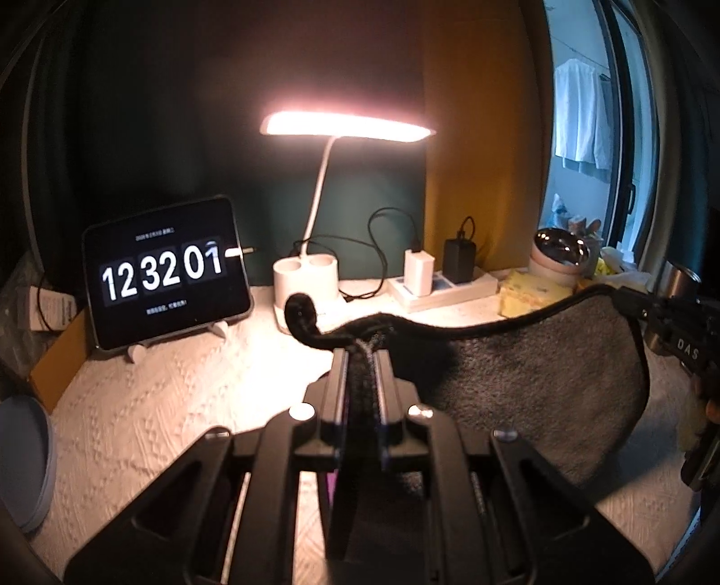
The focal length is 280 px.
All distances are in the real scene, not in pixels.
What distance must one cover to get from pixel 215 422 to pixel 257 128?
36.7cm

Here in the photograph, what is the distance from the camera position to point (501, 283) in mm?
475

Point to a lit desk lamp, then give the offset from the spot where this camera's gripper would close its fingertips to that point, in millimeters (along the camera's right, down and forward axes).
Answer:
(347, 126), offset (-9, -177, 77)

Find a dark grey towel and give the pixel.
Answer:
[531, 387]

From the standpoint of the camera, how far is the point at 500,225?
44.3 cm

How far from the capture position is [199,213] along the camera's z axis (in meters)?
0.336

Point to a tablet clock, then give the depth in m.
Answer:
[167, 275], 0.309 m

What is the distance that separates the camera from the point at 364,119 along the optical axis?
0.196 meters

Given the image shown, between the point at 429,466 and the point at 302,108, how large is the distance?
0.403m

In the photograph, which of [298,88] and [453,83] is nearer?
[298,88]

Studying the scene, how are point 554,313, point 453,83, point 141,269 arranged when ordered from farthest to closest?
point 453,83, point 141,269, point 554,313

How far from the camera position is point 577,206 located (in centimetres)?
163.6

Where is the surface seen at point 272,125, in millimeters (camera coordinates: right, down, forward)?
(-65, -127, 176)

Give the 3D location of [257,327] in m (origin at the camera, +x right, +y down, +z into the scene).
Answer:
(-0.138, 0.049, 0.360)

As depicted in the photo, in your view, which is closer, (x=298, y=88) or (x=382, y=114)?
(x=298, y=88)

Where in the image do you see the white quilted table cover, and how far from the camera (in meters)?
(149, 405), 0.215 meters

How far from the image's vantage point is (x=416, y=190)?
1.352ft

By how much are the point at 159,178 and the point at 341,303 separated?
13.46 inches

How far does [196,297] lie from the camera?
33.0cm

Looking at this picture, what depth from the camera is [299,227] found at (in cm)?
40.4

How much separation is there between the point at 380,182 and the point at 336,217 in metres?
0.085
